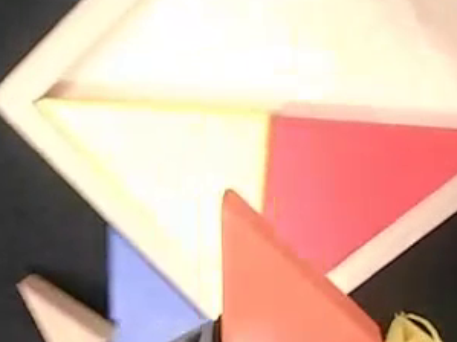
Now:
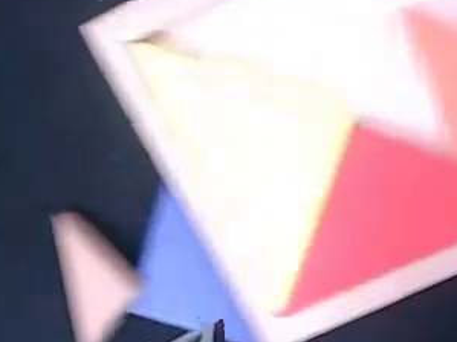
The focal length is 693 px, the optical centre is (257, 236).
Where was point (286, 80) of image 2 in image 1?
[195, 93]
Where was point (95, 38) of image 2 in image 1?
[4, 105]
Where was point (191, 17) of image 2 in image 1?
[84, 58]
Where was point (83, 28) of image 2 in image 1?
out of view
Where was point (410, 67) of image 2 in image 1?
[316, 46]
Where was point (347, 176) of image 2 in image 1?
[283, 171]
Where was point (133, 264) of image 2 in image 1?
[106, 308]
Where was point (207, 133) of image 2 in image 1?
[133, 166]
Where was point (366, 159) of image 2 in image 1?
[297, 149]
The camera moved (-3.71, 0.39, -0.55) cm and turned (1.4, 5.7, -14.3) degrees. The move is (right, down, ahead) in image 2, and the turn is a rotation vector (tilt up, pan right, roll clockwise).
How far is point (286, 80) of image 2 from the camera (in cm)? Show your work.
In image 1: (195, 93)
Lens distortion: small
Without the rotation = (195, 93) rotated by (-1.4, -5.7, 14.3) degrees = (162, 89)
Disparity in x = 162 - 286 = -124 px
Pixels from centre = 162 - 257 = -95 px
Depth = (focal length × move right - pixels from centre × move ahead) / disparity = (693 × (-3.71) - (-95) × (-0.55)) / (-124) = (-2571.03 - 52.25) / (-124) = -2623.28 / (-124) = 21.2 cm
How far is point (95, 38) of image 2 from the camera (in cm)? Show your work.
In image 1: (4, 105)
Lens distortion: small
Without the rotation = (4, 105) rotated by (-1.4, -5.7, 14.3) degrees = (-35, 48)
Disparity in x = -35 - 95 = -130 px
Pixels from centre = -35 - 257 = -292 px
Depth = (focal length × move right - pixels from centre × move ahead) / disparity = (693 × (-3.71) - (-292) × (-0.55)) / (-130) = (-2571.03 - 160.6) / (-130) = -2731.63 / (-130) = 21.0 cm
